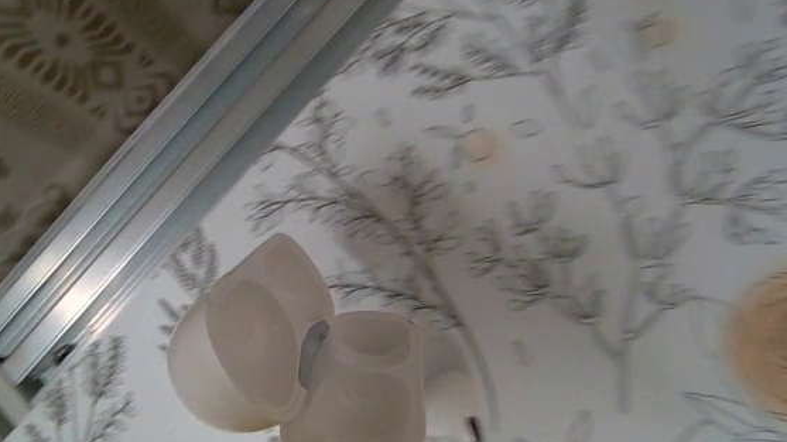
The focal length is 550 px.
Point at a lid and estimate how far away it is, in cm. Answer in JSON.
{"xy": [236, 348], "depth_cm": 7.9}
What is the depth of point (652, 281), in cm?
14.3
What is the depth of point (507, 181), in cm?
15.3
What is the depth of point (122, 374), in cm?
17.1
